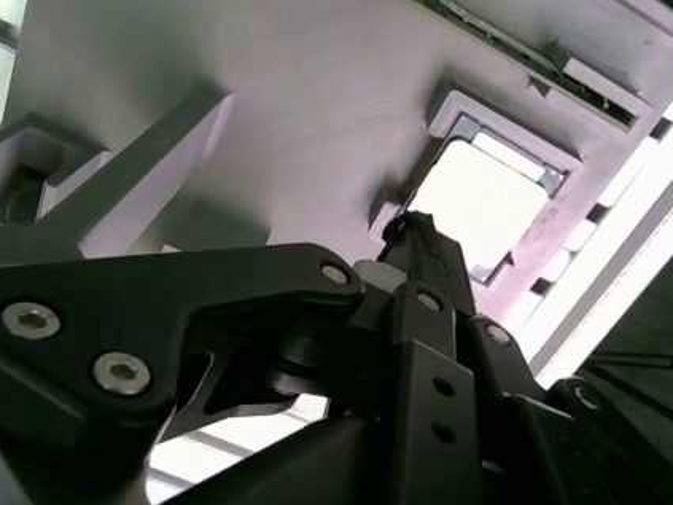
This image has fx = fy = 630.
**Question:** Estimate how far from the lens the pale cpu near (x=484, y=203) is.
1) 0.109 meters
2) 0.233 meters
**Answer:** 2) 0.233 meters

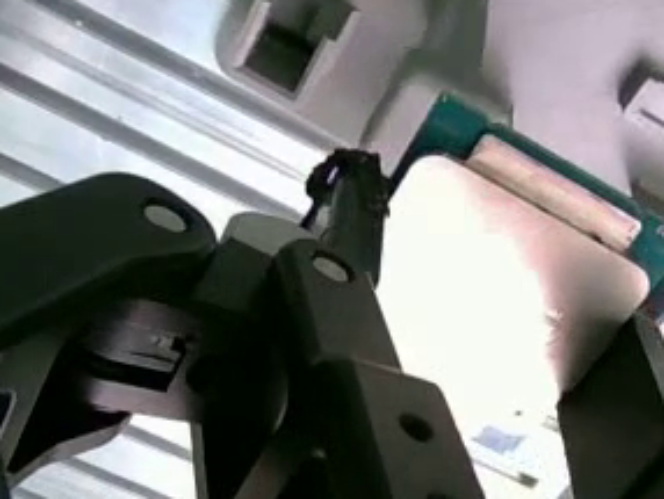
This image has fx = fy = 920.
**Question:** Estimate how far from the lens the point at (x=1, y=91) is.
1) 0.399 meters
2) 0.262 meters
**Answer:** 1) 0.399 meters

